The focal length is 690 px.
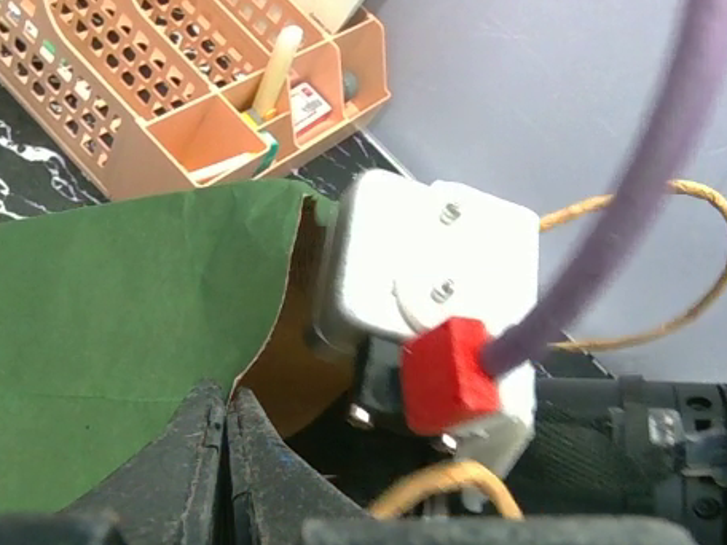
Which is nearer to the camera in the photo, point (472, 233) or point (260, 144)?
point (472, 233)

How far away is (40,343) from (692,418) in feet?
0.573

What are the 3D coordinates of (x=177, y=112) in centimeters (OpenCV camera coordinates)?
(-13.8, -11.9, 50.4)

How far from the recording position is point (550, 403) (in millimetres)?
206

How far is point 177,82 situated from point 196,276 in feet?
1.708

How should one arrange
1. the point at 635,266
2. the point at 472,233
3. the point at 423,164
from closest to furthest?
the point at 472,233 → the point at 635,266 → the point at 423,164

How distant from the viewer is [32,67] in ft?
1.701

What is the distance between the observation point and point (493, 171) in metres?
0.751

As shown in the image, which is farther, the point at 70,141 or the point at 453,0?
the point at 453,0

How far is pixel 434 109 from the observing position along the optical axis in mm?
748

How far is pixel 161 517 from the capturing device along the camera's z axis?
7.4cm

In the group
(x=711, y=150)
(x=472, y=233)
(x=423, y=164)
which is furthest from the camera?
(x=423, y=164)

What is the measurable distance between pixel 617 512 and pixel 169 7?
2.158ft

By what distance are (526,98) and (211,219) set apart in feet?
1.930

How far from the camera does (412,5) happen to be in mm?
707

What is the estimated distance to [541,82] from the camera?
0.687 meters

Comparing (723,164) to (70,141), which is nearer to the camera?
(70,141)

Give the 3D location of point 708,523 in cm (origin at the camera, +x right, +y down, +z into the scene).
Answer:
(8.6, 6.4, 18.8)

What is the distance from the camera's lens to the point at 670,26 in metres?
0.621

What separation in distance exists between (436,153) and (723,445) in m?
0.608

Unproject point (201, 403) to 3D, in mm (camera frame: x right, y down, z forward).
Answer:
(-30, 24, 122)

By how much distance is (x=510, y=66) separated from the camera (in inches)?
27.28

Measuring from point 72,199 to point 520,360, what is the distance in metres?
0.465
